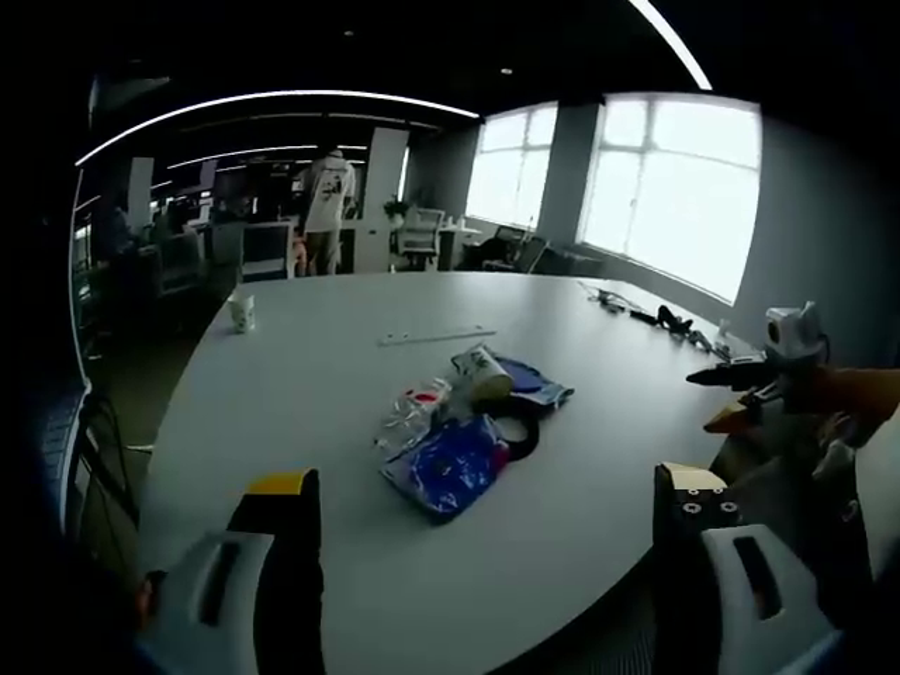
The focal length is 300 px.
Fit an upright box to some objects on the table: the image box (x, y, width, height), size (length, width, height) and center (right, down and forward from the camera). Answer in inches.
1. blue snack bag: [381, 415, 128, 105]; [5.1, 3.8, 1.7]; [0.0, 5.7, 12.8] in

